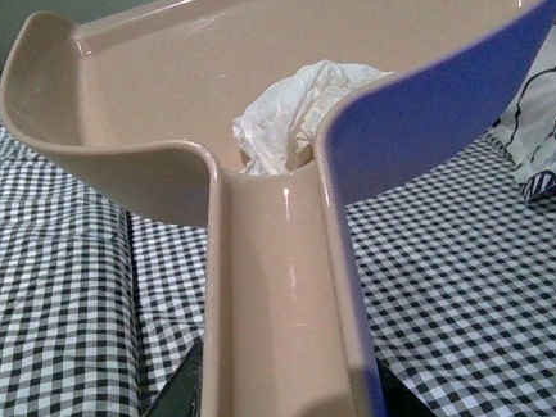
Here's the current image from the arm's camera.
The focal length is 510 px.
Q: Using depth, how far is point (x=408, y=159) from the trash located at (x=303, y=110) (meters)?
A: 0.068
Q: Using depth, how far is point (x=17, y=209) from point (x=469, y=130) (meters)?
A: 0.831
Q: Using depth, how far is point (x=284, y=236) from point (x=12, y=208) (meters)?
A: 0.839
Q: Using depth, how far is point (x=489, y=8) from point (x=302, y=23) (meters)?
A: 0.080
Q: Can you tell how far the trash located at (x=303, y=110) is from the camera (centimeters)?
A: 20.1
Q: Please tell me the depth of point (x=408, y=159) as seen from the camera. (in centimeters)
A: 14.2
